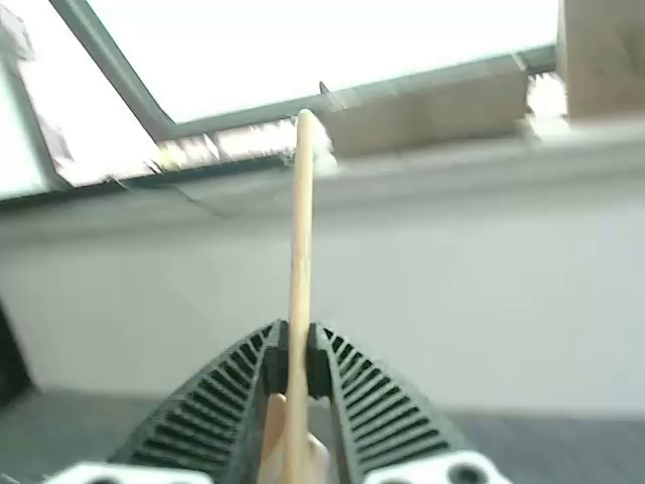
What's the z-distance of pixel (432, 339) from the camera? 47 centimeters
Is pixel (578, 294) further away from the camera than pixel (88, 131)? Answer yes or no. no
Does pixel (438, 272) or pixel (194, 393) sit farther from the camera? pixel (438, 272)
